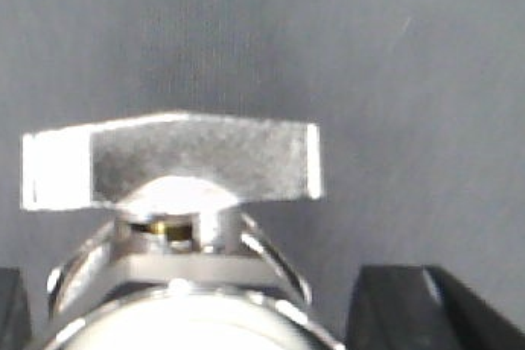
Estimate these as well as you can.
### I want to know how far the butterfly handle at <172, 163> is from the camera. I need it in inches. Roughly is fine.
4 inches

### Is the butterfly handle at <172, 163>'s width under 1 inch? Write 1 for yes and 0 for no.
1

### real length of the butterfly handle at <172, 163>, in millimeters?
48 millimeters

